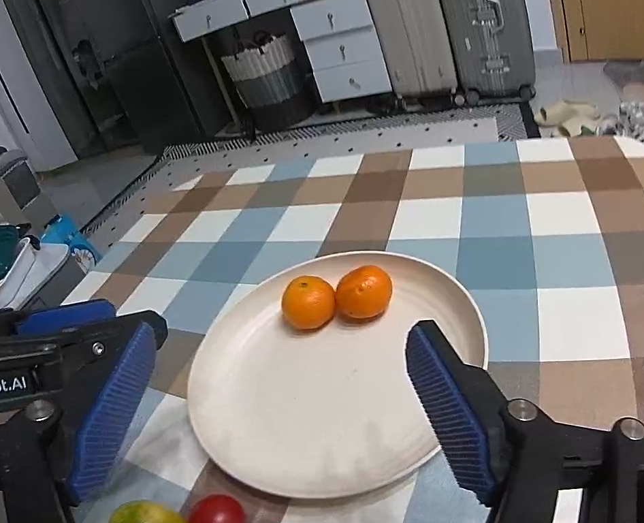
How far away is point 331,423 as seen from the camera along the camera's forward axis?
24.5cm

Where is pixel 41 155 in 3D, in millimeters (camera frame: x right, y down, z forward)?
(-2473, -897, 3011)

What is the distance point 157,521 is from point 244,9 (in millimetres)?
2256

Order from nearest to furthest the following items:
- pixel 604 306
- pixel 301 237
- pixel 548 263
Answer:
pixel 604 306, pixel 548 263, pixel 301 237

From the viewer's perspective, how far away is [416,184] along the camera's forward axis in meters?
0.43

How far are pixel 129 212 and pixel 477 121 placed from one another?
5.802ft

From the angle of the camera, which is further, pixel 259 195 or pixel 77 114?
pixel 77 114

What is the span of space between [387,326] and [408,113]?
1909 millimetres

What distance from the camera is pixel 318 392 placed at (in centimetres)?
26.6

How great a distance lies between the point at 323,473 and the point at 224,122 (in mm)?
2630

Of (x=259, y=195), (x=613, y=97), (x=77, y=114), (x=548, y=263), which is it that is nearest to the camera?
(x=548, y=263)

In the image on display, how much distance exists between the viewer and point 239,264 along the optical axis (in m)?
0.41

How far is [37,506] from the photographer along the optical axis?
0.05 m

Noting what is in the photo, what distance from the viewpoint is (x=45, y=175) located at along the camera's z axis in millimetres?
3155

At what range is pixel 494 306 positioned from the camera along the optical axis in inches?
10.97

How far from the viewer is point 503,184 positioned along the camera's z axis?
388 millimetres

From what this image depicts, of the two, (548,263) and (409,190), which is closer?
(548,263)

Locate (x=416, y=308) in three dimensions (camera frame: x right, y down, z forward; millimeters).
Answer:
(68, 34, 295)

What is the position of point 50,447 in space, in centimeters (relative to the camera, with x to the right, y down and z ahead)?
(-5.3, 4.0, 6.6)

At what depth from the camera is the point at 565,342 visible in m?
0.24

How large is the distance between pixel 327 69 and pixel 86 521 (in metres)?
2.17

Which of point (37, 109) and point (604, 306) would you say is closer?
point (604, 306)

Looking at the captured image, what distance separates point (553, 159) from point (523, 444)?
1.344 ft
